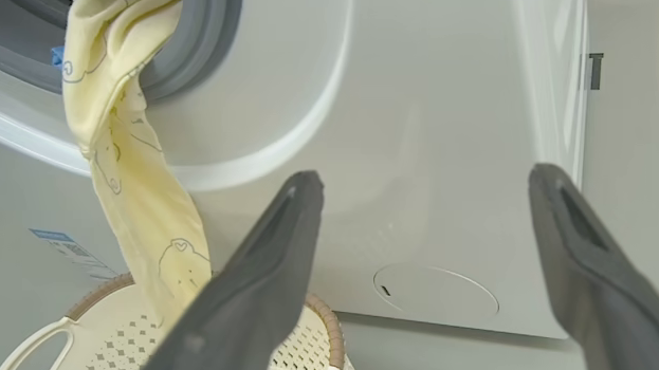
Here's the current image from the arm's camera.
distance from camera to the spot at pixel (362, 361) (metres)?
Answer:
0.518
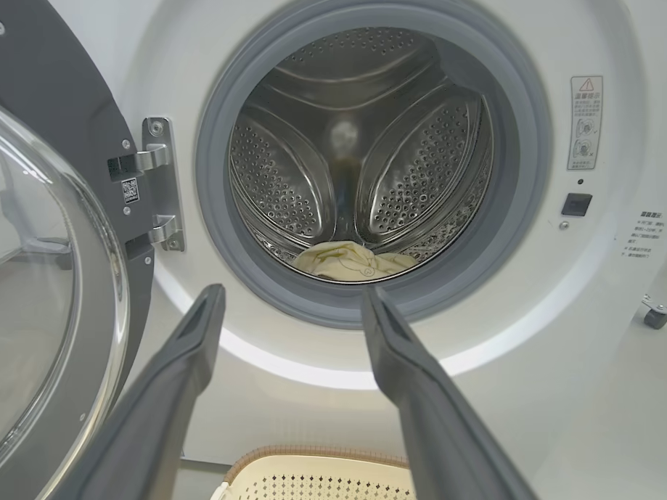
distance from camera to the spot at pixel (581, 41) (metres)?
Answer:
0.292
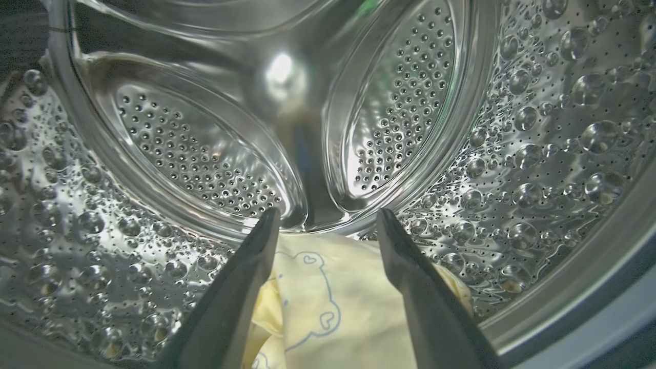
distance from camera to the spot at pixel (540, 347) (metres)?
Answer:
0.129
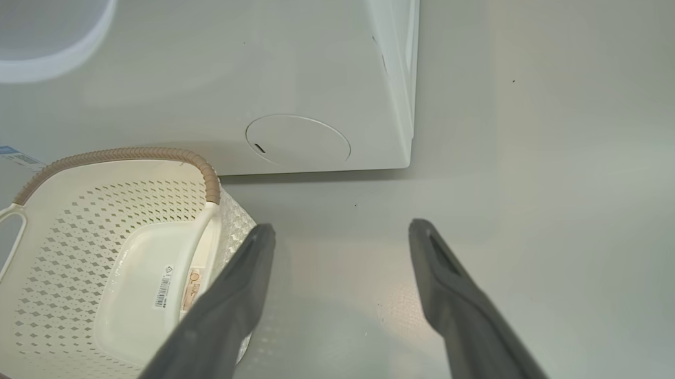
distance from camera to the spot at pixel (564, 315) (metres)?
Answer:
0.271
